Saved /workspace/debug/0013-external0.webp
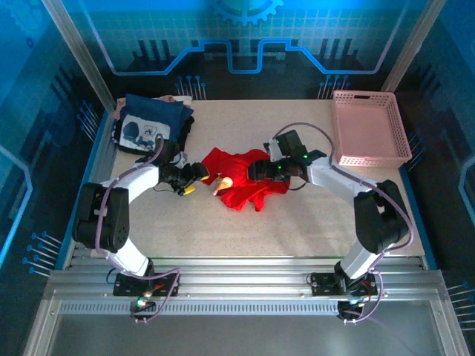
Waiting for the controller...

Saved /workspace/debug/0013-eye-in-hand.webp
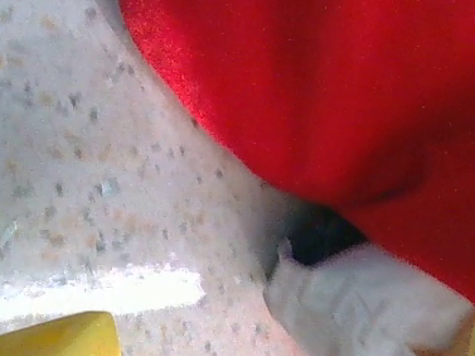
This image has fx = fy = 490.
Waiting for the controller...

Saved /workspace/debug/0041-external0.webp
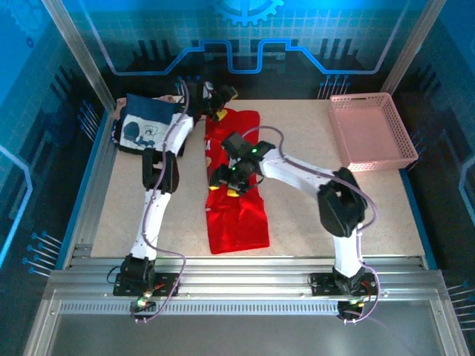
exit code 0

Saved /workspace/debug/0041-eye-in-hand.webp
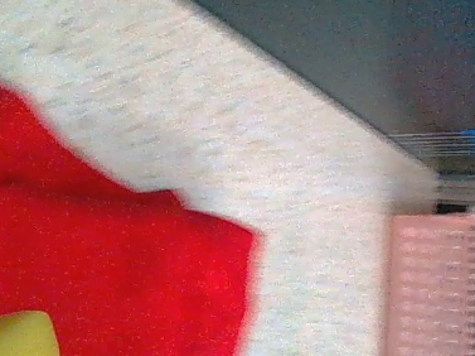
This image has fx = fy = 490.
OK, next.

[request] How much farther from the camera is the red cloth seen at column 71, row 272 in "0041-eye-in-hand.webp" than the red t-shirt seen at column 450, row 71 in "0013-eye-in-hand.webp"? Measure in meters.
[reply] 0.023 meters
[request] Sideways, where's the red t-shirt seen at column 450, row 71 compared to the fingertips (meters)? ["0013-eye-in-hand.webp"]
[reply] 0.039 meters to the right
